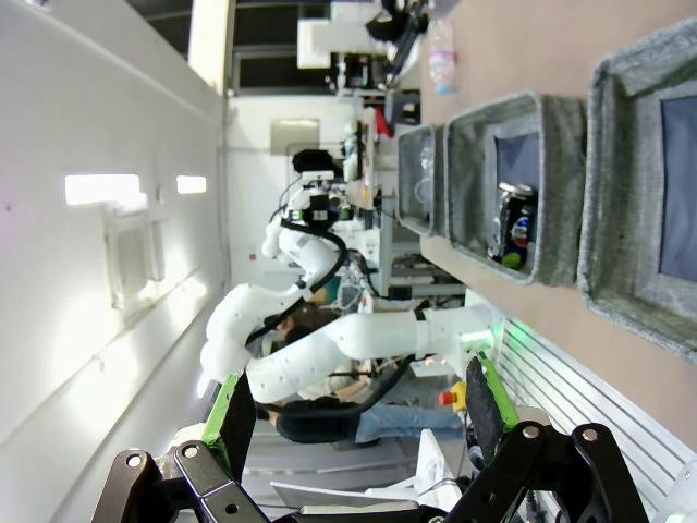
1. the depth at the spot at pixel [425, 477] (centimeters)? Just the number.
108.5
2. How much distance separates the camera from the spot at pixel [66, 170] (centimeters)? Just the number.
189.8
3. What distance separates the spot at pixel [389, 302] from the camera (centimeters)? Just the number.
243.4
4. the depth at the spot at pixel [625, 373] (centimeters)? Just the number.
33.3
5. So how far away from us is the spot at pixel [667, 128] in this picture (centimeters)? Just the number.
25.3
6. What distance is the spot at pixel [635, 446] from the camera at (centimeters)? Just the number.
43.1
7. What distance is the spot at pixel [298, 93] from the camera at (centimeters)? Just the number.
549.1
